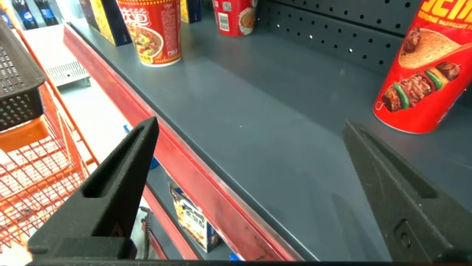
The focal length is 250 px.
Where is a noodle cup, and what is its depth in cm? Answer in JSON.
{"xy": [151, 29], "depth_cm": 33.8}
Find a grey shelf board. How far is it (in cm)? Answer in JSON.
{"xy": [243, 133], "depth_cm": 27.4}
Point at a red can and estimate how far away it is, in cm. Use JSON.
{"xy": [423, 74], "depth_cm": 23.3}
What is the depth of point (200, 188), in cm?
24.2
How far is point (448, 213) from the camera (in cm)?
7.4
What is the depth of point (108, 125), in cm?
160.0
